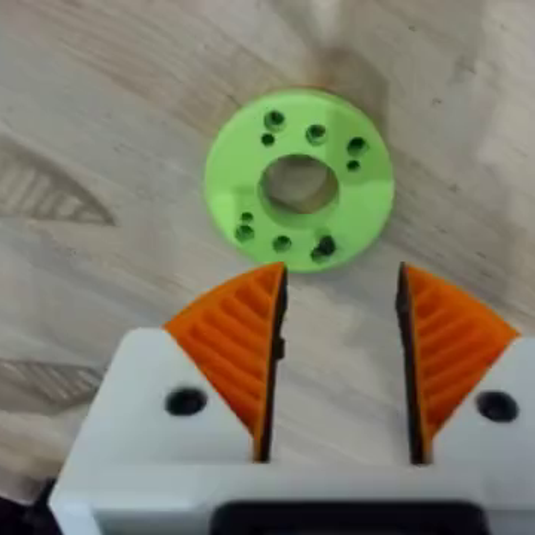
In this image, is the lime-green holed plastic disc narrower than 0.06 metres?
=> No.
